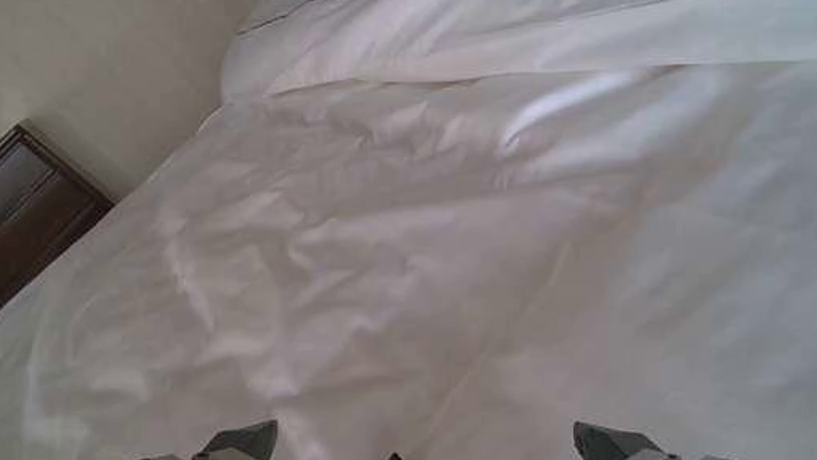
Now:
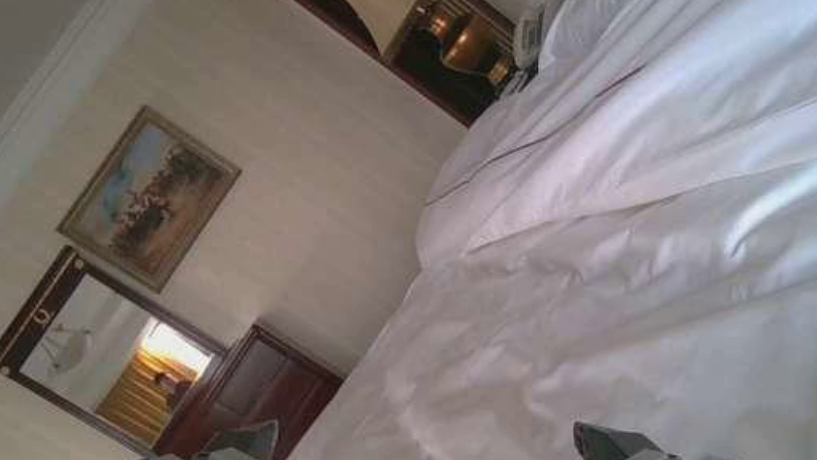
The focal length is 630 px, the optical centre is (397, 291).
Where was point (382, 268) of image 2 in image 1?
[182, 96]
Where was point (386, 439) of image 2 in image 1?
[146, 270]
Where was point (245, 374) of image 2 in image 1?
[1, 180]
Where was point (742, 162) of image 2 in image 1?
[537, 59]
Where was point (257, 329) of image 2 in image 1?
[21, 131]
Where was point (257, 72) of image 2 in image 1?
out of view
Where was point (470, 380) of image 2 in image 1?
[242, 222]
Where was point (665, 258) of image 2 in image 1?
[450, 137]
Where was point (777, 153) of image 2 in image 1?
[567, 57]
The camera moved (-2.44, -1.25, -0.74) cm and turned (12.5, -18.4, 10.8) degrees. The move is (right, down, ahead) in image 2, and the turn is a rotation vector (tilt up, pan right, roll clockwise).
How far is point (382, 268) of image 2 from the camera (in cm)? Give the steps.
Match in image 1: (182, 96)
Lens distortion: small
With the camera's turn undone = (182, 96) rotated by (-12.5, 18.4, -10.8) degrees = (378, 267)
Parallax in x = 378 - 382 = -4 px, too small to triangulate
Estimated depth ≈ 355.0 cm
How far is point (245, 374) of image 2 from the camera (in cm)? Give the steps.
Match in image 1: (1, 180)
Lens distortion: small
With the camera's turn undone = (1, 180) rotated by (-12.5, 18.4, -10.8) degrees = (244, 373)
Parallax in x = 244 - 245 = -1 px, too small to triangulate
Estimated depth ≈ 297.5 cm
